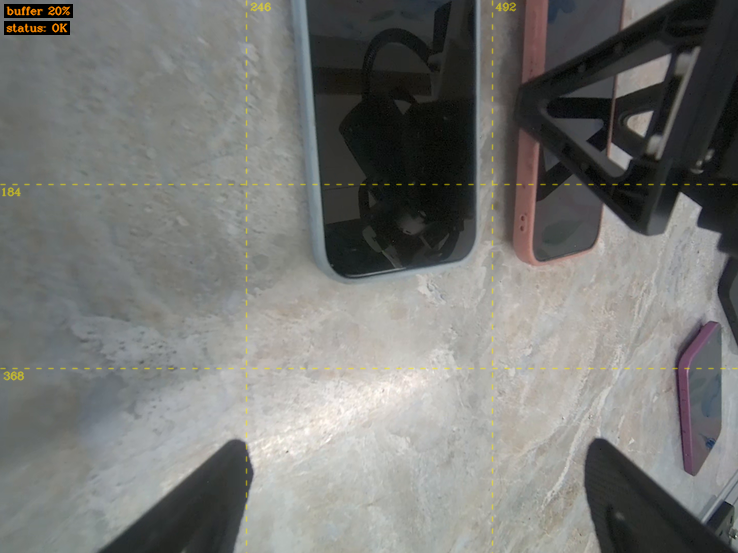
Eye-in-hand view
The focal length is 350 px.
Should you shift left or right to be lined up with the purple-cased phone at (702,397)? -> right
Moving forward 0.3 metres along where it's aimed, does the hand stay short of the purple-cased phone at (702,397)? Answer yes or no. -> no
